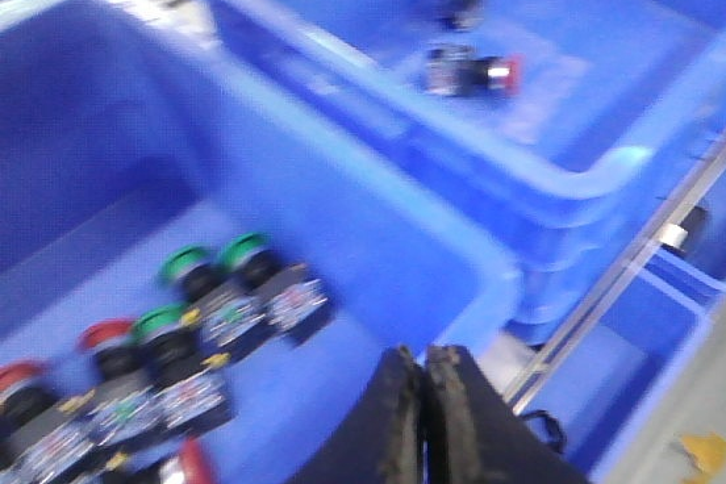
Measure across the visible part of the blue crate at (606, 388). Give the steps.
Physical size ≈ 26.4 cm
Edges: (568, 437), (681, 293)
Apparent size = √((681 - 568)² + (437 - 293)²) = 183 px
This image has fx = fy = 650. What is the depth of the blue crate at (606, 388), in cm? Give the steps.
Depth = focal length × physical size / apparent size = 650 × 26.4 / 183 = 93.8 cm
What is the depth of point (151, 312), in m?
0.392
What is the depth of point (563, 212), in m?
0.314
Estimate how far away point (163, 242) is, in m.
0.463
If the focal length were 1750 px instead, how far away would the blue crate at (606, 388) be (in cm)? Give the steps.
Depth = focal length × physical size / apparent size = 1750 × 26.4 / 183 = 252.5 cm
